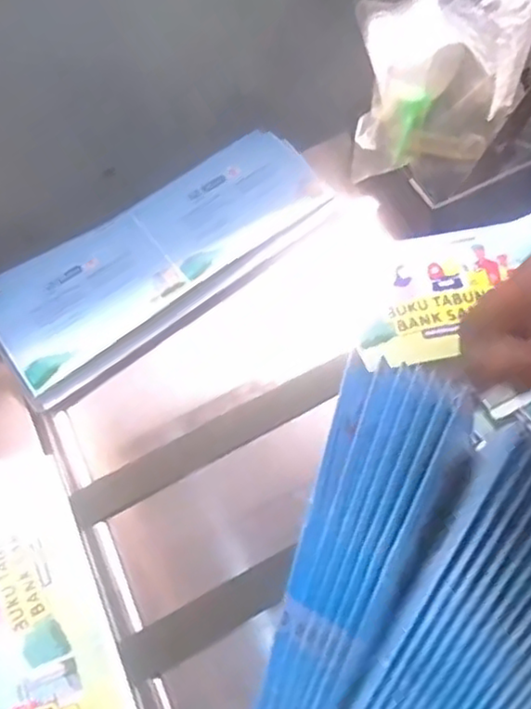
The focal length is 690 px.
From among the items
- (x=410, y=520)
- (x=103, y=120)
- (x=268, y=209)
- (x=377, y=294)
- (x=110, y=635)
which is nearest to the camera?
(x=410, y=520)

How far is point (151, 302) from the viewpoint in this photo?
0.58 m

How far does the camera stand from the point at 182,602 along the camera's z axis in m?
0.49

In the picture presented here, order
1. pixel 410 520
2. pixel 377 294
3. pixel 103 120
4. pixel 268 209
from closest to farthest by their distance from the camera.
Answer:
pixel 410 520
pixel 377 294
pixel 268 209
pixel 103 120

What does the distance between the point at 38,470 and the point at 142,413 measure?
0.297 feet

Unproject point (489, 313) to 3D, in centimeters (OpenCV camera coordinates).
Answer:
(11.0, -2.0, 33.3)

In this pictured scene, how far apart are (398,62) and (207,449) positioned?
0.35 m

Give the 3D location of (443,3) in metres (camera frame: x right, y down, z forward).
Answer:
(0.154, -0.304, 0.579)

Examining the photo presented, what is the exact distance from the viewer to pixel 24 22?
30.18 inches

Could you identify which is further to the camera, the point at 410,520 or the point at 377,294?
the point at 377,294

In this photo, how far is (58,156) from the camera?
2.720ft

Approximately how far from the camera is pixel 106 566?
51.3 cm

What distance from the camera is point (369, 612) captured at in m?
0.37

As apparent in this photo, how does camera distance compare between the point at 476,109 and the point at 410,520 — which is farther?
the point at 476,109

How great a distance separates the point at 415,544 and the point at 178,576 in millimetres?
195

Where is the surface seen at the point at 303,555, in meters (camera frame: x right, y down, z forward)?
(0.020, 0.108, 0.372)

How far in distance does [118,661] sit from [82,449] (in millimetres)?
164

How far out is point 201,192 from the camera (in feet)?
2.07

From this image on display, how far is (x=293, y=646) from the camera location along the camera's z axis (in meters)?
0.36

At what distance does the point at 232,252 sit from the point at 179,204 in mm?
81

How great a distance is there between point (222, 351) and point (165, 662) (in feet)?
0.77

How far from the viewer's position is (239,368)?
56.9 centimetres

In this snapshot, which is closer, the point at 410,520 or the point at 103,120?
the point at 410,520
